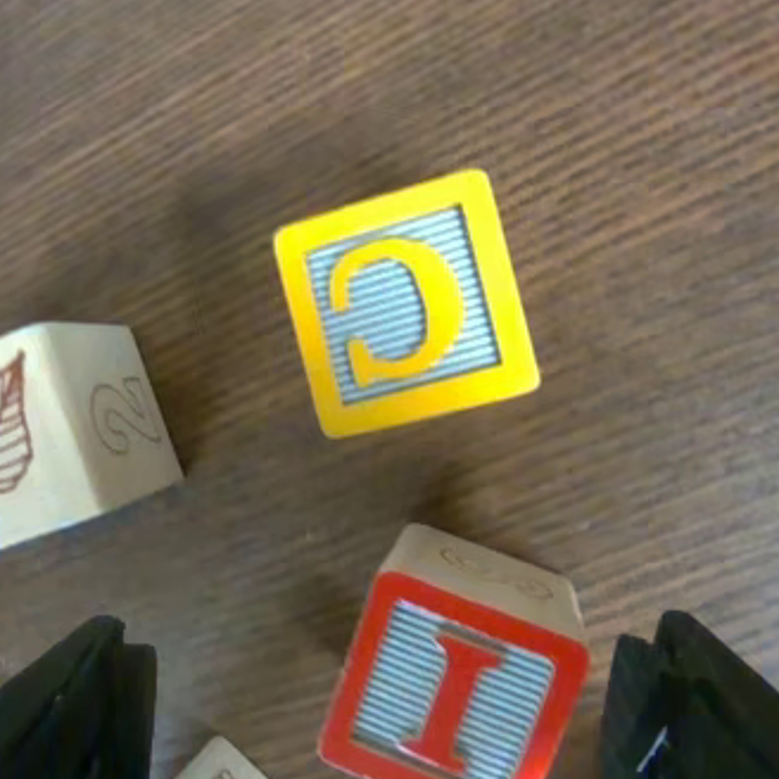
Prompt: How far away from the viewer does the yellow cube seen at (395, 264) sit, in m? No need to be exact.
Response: 0.10 m

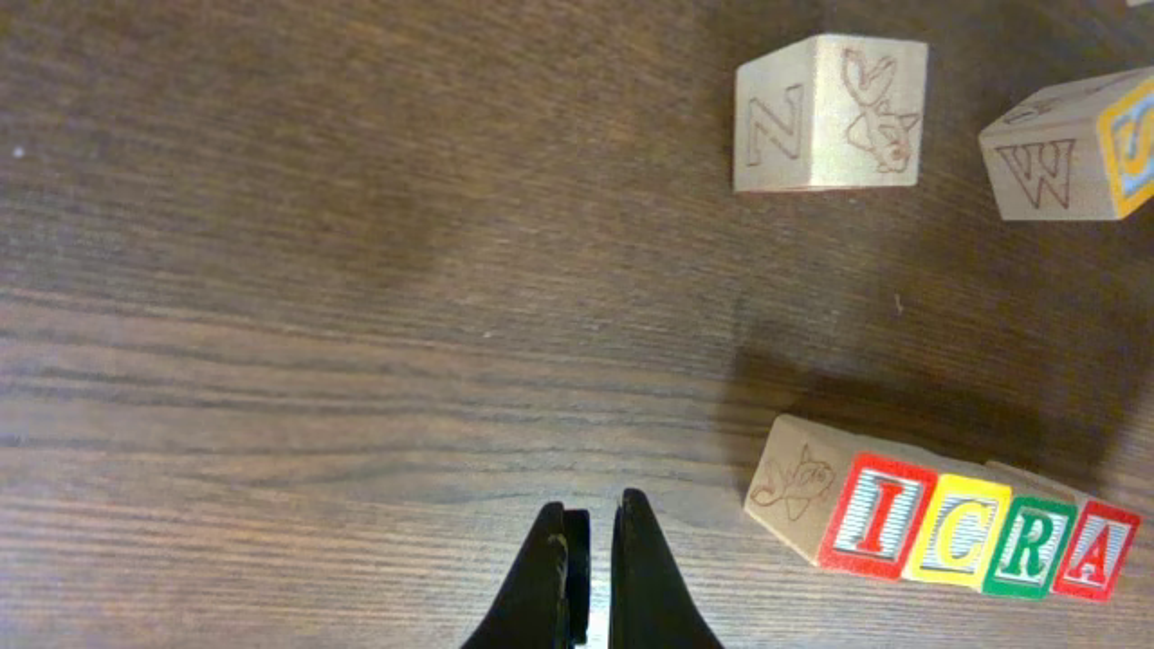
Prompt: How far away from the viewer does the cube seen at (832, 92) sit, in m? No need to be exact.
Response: 0.12 m

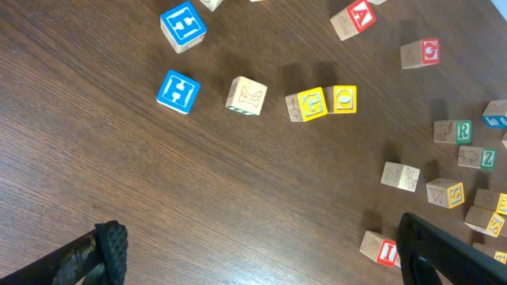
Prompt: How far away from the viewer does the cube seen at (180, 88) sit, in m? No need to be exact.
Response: 0.23 m

